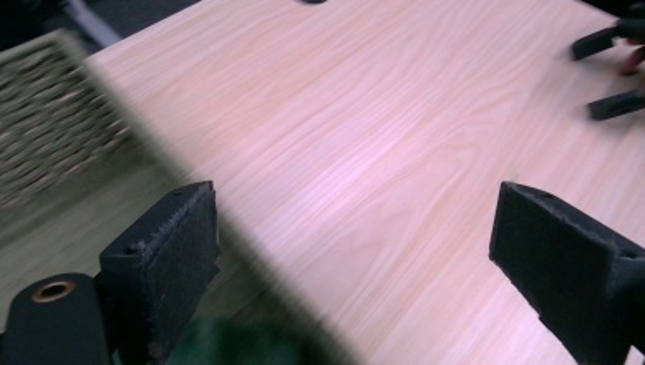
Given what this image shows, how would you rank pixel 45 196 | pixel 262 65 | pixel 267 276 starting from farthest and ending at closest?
pixel 262 65 > pixel 45 196 > pixel 267 276

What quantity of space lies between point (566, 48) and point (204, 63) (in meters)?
0.42

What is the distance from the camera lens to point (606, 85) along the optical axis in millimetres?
394

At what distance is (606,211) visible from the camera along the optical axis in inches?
12.33

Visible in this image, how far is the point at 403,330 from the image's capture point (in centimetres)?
25.9

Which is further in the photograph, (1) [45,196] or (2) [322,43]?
(2) [322,43]

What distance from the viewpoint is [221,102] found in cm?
36.4

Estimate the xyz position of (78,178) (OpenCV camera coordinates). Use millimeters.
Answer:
(-212, -4, 311)

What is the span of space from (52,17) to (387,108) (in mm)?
1697

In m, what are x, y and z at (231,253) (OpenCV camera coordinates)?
(-0.071, 0.055, 0.280)

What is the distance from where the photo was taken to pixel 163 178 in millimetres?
314

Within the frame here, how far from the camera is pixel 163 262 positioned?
6.9 cm

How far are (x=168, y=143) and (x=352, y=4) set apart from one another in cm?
28.9

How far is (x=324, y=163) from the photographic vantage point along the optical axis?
1.080ft

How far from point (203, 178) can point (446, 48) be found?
12.14 inches

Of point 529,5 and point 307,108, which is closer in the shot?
point 307,108

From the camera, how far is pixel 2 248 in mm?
279
